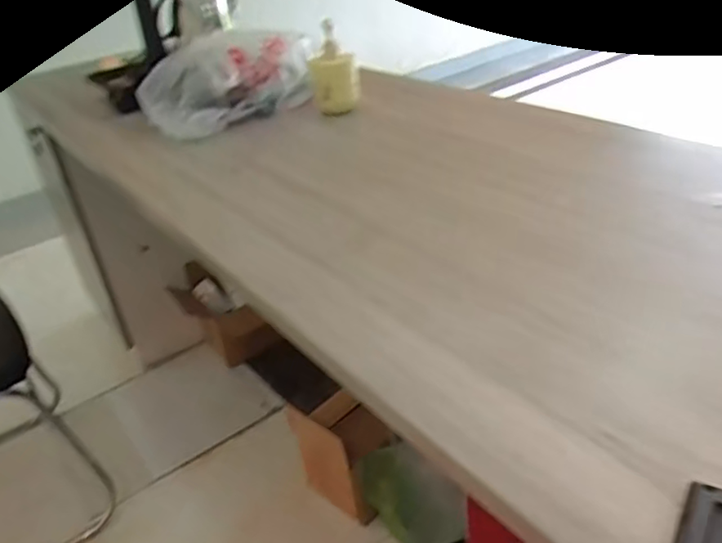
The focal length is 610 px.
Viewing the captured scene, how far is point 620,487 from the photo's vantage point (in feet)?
1.20

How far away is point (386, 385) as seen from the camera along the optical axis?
17.31 inches

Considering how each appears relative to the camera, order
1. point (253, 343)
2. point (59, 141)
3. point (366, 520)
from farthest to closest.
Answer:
point (253, 343) > point (366, 520) > point (59, 141)

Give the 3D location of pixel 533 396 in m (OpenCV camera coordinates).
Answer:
(0.123, 0.089, 0.436)

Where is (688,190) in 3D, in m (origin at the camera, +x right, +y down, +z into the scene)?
(0.341, -0.084, 0.638)

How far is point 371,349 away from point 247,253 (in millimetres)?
196

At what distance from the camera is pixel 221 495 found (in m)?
1.22

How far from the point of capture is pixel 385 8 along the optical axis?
2.27 meters

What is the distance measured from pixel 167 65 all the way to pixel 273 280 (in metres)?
0.46

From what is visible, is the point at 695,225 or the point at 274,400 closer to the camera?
the point at 695,225

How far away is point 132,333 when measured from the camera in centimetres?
132.7

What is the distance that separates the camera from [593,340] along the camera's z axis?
0.48 meters

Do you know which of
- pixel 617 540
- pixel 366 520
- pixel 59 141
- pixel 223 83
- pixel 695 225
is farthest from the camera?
pixel 366 520

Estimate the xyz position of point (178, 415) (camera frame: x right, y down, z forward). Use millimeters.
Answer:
(-382, 302, 1282)

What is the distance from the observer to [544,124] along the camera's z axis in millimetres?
883

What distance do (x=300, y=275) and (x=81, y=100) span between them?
715mm

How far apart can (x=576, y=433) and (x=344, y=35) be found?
6.737 feet

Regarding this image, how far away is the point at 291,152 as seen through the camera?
846mm

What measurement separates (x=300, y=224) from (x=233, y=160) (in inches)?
8.24

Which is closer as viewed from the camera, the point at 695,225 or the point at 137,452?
the point at 695,225

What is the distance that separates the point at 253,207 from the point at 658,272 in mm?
421

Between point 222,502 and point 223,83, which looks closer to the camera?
point 223,83

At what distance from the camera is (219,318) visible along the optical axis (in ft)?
4.43
